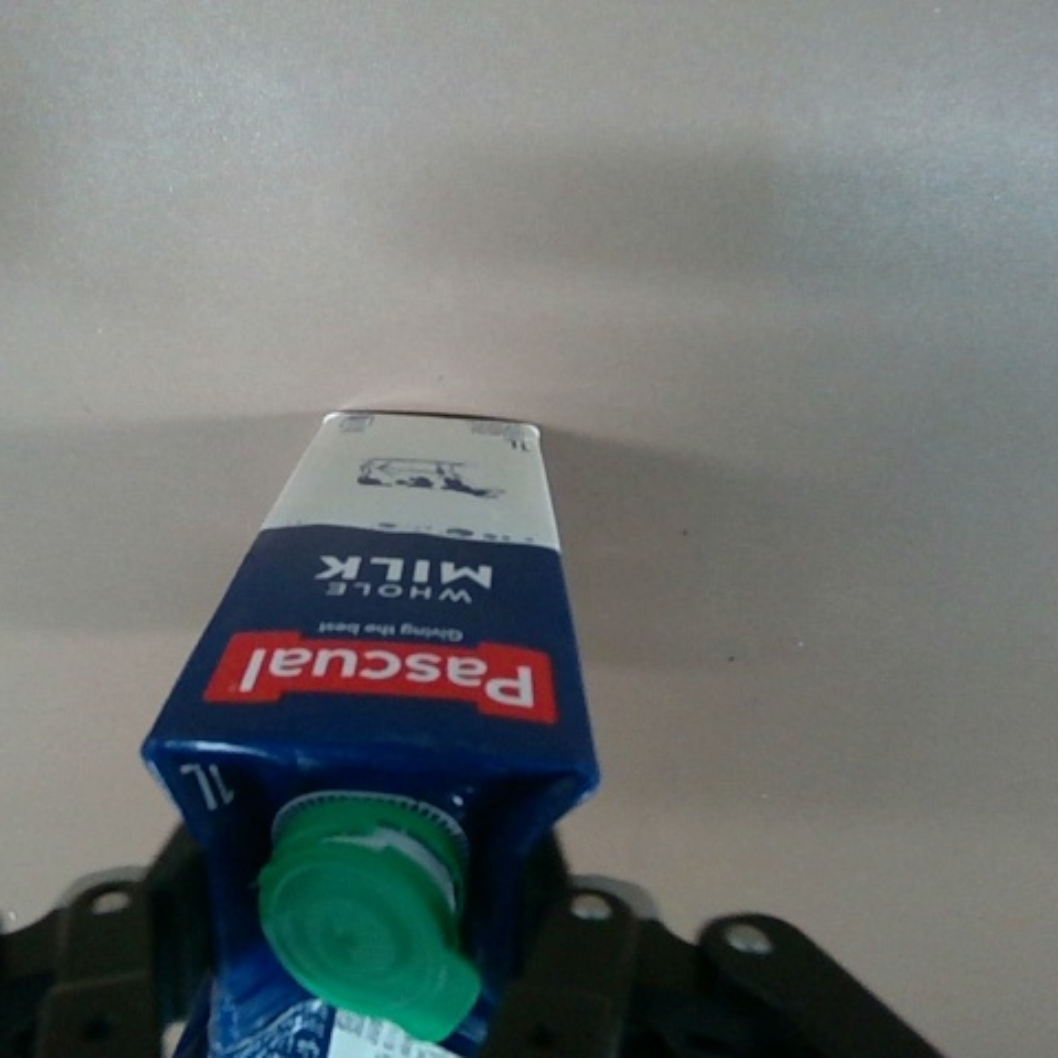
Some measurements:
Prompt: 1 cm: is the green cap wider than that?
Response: Yep.

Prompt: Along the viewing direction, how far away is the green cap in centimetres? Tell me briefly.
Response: About 11.4 cm.

